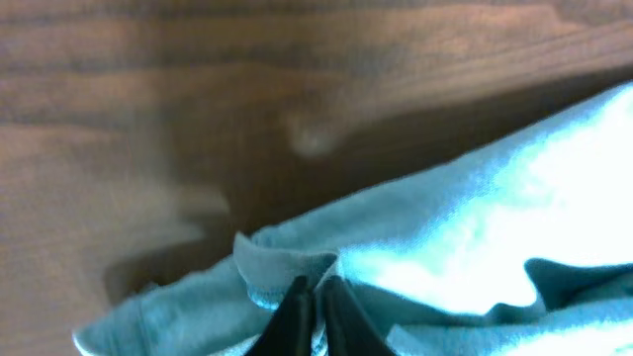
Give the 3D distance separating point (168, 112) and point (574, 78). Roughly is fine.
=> 153 millimeters.
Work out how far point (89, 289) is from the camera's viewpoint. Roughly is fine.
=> 126 millimeters.
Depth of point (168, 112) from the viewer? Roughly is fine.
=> 113 millimeters.
